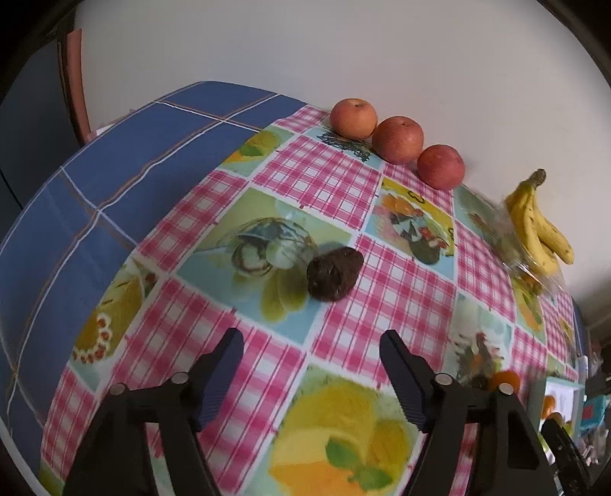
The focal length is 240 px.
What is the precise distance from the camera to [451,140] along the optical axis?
12.42 inches

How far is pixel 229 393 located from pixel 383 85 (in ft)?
1.53

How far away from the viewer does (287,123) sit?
12.00 inches

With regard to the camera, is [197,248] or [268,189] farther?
[268,189]

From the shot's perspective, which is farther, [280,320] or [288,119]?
[288,119]

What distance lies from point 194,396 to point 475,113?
0.48 metres

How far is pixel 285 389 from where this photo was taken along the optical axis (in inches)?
5.83

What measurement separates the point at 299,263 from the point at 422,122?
34.7 cm

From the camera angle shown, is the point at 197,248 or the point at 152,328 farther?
the point at 197,248

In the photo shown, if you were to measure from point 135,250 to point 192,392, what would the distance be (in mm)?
165

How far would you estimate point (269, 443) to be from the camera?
0.414 feet

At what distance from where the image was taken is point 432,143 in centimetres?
33.9

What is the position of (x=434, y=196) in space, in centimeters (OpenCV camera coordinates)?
(18.9, -10.7, 30.5)

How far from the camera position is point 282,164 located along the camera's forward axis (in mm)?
251

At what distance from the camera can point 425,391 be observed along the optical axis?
6.6 centimetres

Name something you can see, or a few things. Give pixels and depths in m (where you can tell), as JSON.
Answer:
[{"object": "dark brown fruit", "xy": [333, 273], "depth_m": 0.165}, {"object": "blue cloth", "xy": [115, 153]}, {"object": "chequered cloth", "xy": [344, 179], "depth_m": 0.258}]

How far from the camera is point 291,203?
0.23 m

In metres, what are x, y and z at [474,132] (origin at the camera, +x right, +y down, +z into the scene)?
(0.287, -0.237, 0.281)
